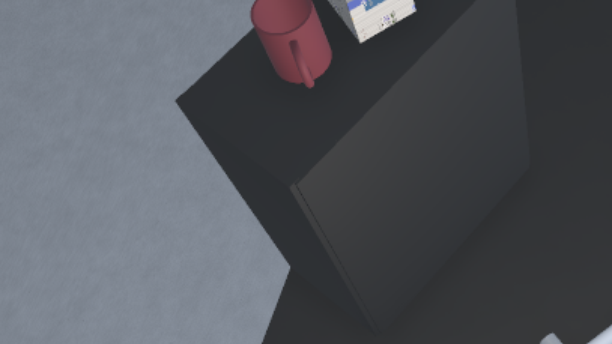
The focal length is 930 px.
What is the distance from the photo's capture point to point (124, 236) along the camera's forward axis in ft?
8.873

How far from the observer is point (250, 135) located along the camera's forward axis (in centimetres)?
105.2

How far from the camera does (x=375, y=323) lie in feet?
4.500

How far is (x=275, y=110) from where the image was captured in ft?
3.478

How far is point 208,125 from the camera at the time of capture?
1.073m

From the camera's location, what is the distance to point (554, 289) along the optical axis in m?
1.371
